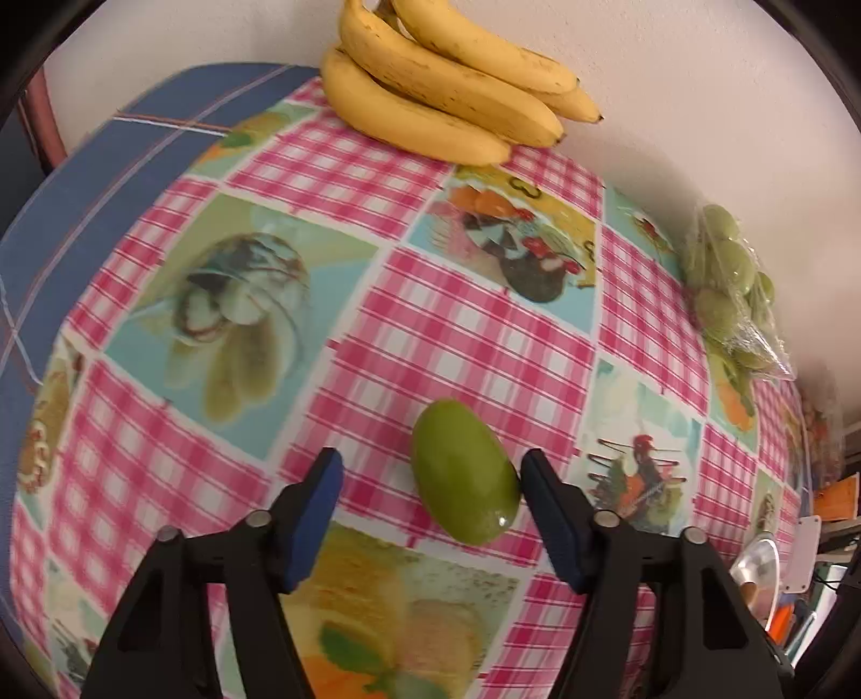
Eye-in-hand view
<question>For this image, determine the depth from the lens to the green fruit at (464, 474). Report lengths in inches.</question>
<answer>4.1 inches</answer>
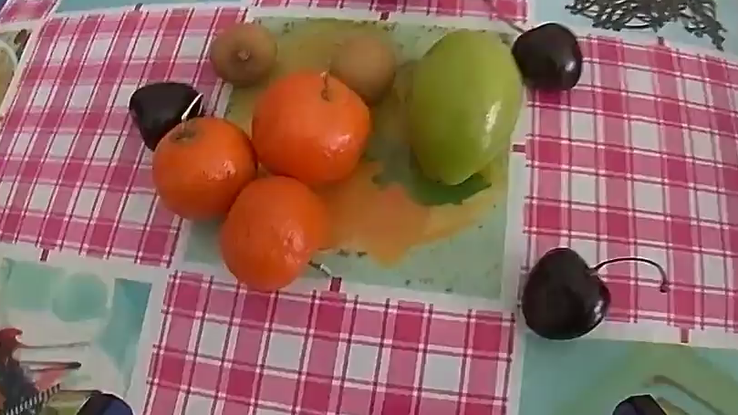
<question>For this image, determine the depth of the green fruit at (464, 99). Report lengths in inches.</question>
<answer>6.9 inches</answer>
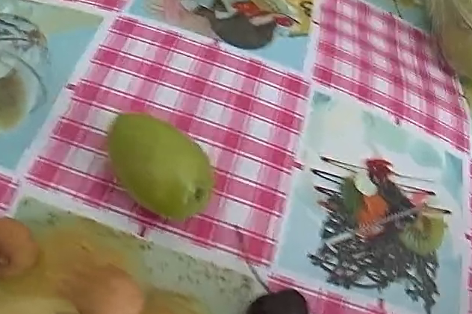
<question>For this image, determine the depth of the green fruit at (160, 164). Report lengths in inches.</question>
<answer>7.4 inches</answer>
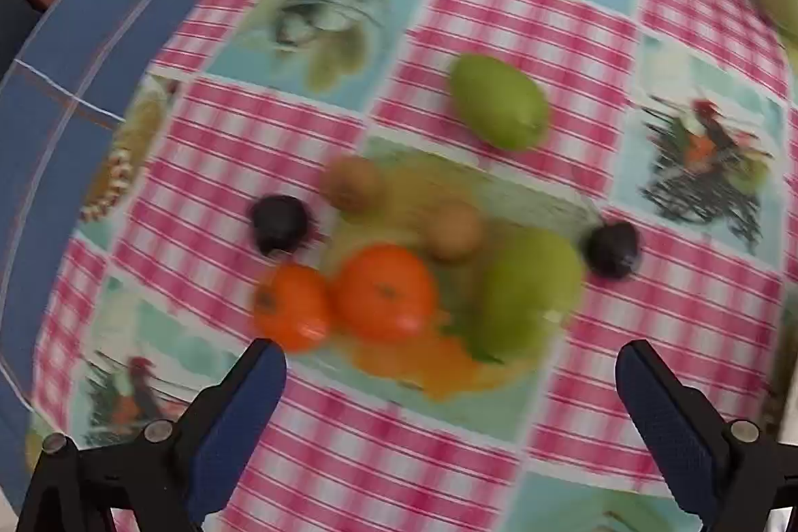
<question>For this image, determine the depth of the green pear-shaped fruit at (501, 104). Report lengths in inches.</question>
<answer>6.8 inches</answer>
